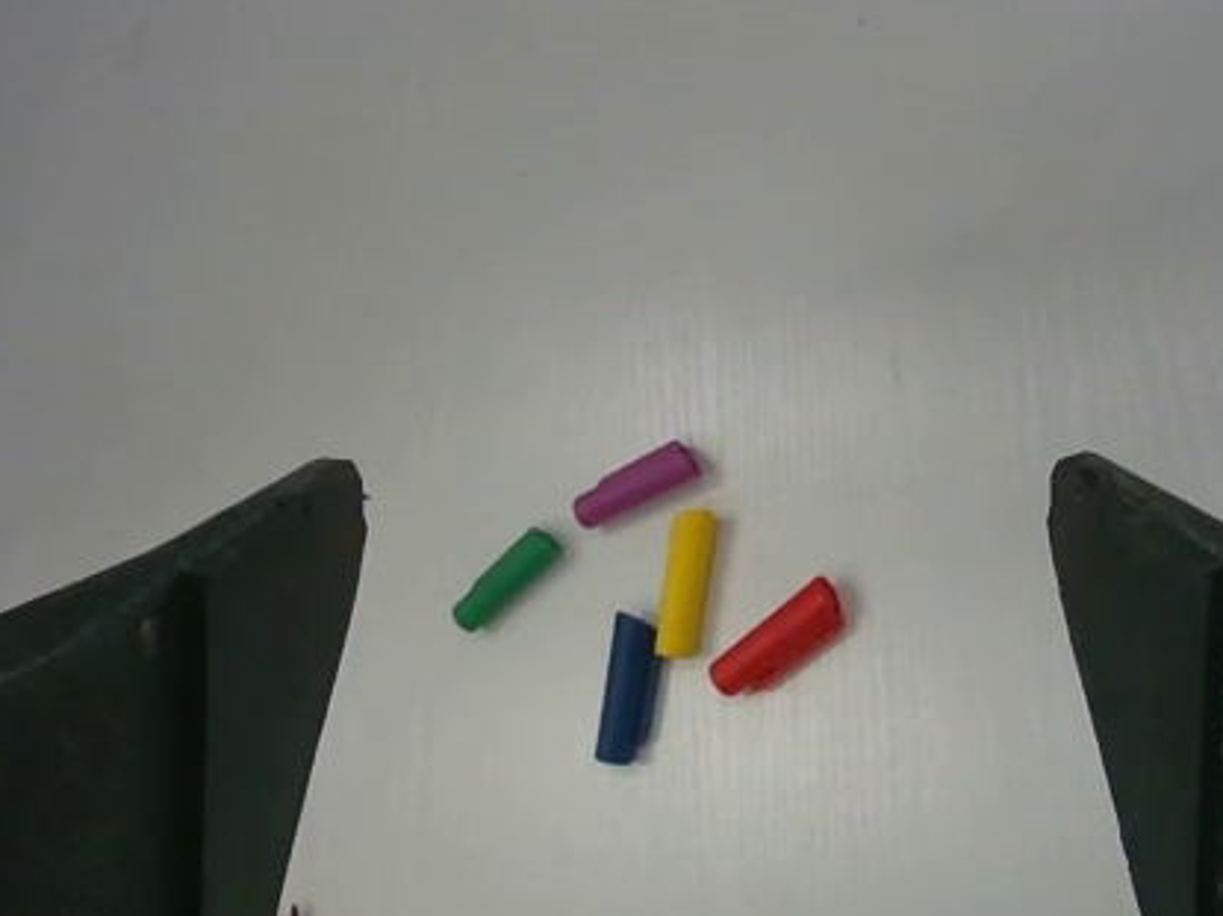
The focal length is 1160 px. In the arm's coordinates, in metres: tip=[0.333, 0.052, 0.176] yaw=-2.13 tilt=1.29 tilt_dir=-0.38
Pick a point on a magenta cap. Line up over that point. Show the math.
Magenta cap: pixel (670, 466)
Where the gripper would land: (1063, 613)
Error right in the picture ≈ -0.106 m
Error up in the picture ≈ 0.048 m
Picture right, in the arm's axes = (cos(yaw), sin(yaw)) = (cos(-2.13), sin(-2.13)) = (-0.531, -0.848)
Picture up, in the arm's axes = (-sin(yaw), cos(yaw)) = (0.848, -0.531)
Move = error right · picture right + error up · picture up = -0.106 · (-0.531, -0.848) + 0.048 · (0.848, -0.531) = (0.097, 0.064) m
Target = tip + move = (0.333, 0.052) + (0.097, 0.064) = (0.430, 0.116) m
Length of the move = √(0.097² + 0.064²) = 0.116 m
Already lined up (within 0.02 m)? 0.116 ≥ 0.02, so no
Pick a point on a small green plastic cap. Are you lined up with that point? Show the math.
Small green plastic cap: pixel (531, 555)
Where the gripper would land: (1063, 613)
Error right in the picture ≈ -0.158 m
Error up in the picture ≈ 0.028 m
Picture right, in the arm's axes = (cos(yaw), sin(yaw)) = (cos(-2.13), sin(-2.13)) = (-0.531, -0.848)
Picture up, in the arm's axes = (-sin(yaw), cos(yaw)) = (0.848, -0.531)
Move = error right · picture right + error up · picture up = -0.158 · (-0.531, -0.848) + 0.028 · (0.848, -0.531) = (0.108, 0.119) m
Target = tip + move = (0.333, 0.052) + (0.108, 0.119) = (0.441, 0.171) m
Length of the move = √(0.108² + 0.119²) = 0.161 m
Lined up (within 0.02 m)? 0.161 ≥ 0.02, so no
